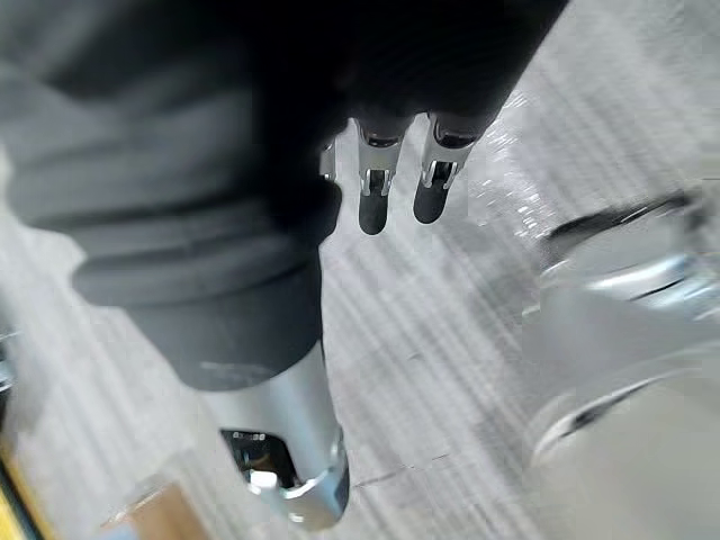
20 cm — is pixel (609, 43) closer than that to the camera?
no
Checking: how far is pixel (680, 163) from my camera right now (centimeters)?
46.9
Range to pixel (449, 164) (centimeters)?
14.2
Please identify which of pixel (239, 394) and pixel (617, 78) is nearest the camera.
pixel (239, 394)
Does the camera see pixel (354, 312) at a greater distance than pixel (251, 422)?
yes
